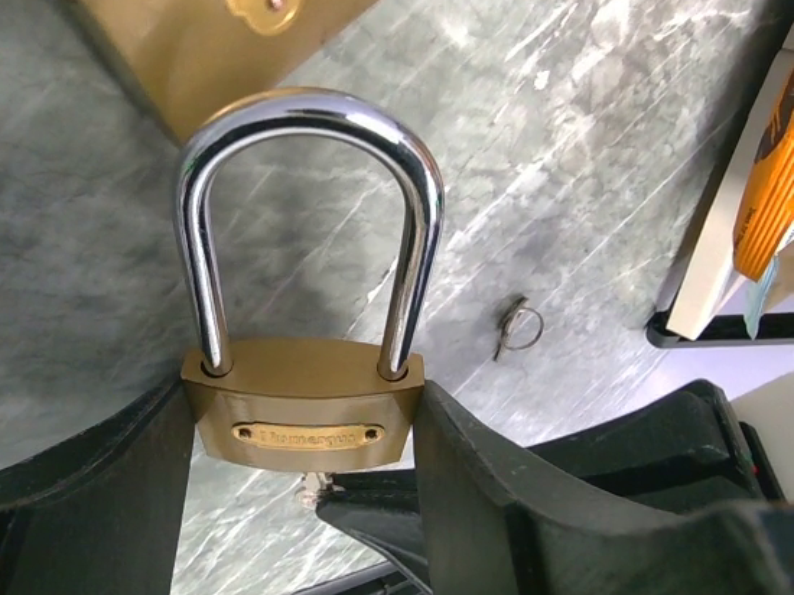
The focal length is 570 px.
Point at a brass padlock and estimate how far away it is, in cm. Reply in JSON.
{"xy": [279, 403], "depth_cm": 13.3}
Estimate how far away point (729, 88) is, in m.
0.281
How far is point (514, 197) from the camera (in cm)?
20.6
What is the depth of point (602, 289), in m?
0.340
